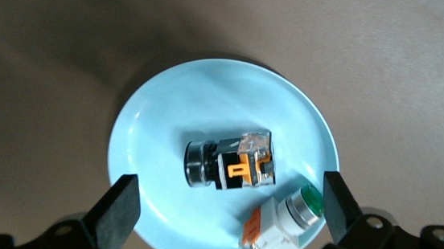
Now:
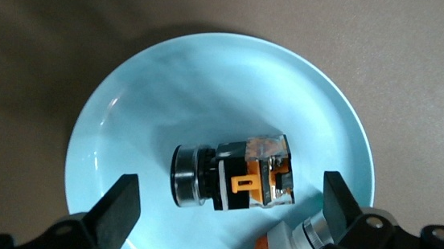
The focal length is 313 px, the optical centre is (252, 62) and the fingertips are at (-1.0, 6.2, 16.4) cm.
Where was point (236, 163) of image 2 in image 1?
[231, 156]
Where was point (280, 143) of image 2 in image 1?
[265, 139]
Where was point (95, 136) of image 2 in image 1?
[128, 137]
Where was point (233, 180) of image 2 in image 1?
[229, 168]
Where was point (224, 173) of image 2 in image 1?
[222, 163]
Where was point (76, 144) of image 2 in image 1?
[114, 143]
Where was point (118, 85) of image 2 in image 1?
[143, 98]
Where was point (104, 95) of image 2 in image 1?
[132, 106]
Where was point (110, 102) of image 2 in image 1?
[138, 111]
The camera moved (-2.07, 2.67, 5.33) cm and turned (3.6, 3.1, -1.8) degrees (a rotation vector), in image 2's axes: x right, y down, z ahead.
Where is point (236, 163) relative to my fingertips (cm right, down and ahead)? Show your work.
In image 1: (231, 156)
Lens distortion: small
Without the rotation = (231, 156) rotated by (-3.6, -3.1, 1.8) degrees = (210, 177)
Disparity in x = 210 - 236 = -26 px
Pixels from centre = 210 - 252 = -42 px
Depth = (focal length * move right - pixels from centre * move ahead) / disparity = (313 * (-2.07) - (-42) * 5.33) / (-26) = (-647.91 - (-223.86)) / (-26) = -424.05 / (-26) = 16.3 cm
Right of the camera = (x - centre x) * depth / focal length = (236 - 252) * 16.3 / 313 = -0.8 cm
Down from the camera = (y - centre y) * depth / focal length = (163 - 62) * 16.3 / 313 = 5.3 cm
From the fingertips = (right, down, depth) - fingertips = (-0.8, 5.3, 16.3) - (-1.0, 6.2, 16.4) = (0.2, -0.9, -0.1) cm
If I closed now, would that point be between the fingertips? yes
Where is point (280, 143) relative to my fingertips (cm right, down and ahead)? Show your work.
In image 1: (265, 139)
Lens distortion: small
Without the rotation = (265, 139) rotated by (-3.6, -3.1, 1.8) degrees = (245, 160)
Disparity in x = 245 - 280 = -35 px
Pixels from centre = 245 - 252 = -7 px
Depth = (focal length * move right - pixels from centre * move ahead) / disparity = (313 * (-2.07) - (-7) * 5.33) / (-35) = (-647.91 - (-37.31)) / (-35) = -610.6 / (-35) = 17.4 cm
Right of the camera = (x - centre x) * depth / focal length = (280 - 252) * 17.4 / 313 = 1.6 cm
Down from the camera = (y - centre y) * depth / focal length = (143 - 62) * 17.4 / 313 = 4.5 cm
From the fingertips = (right, down, depth) - fingertips = (1.6, 4.5, 17.4) - (-1.0, 6.2, 16.4) = (2.6, -1.7, 1.0) cm
If I closed now, would that point be between the fingertips? maybe
